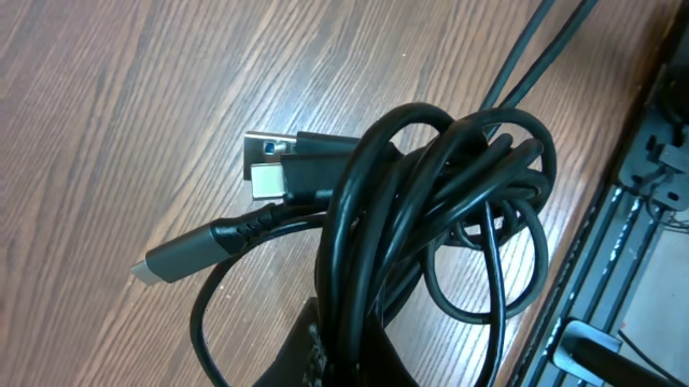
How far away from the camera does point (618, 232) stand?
32.0 cm

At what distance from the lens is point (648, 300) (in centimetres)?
31.8

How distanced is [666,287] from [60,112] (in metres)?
0.598

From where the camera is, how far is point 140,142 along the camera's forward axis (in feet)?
1.109

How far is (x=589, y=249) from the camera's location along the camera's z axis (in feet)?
1.059

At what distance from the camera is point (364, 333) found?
7.5 cm

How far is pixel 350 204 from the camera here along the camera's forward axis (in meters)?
0.078

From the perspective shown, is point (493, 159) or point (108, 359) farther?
point (108, 359)

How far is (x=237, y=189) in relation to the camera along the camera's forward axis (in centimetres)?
33.7

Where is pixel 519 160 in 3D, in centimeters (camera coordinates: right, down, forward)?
(4.6, -0.9, 9.1)

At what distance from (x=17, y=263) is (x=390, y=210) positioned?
0.416 metres

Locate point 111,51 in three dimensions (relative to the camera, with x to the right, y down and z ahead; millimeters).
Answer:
(-231, -141, 342)

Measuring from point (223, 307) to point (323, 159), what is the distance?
11.19 inches

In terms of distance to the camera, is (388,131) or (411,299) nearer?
(388,131)

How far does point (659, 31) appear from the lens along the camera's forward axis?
1.141 feet

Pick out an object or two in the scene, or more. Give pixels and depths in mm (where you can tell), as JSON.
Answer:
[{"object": "silvery plug", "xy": [269, 176], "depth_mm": 98}, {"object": "grey plug", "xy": [163, 259]}, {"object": "coiled cables", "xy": [452, 204]}]

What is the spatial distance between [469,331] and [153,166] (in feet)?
1.129

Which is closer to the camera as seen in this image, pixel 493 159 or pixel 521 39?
pixel 493 159
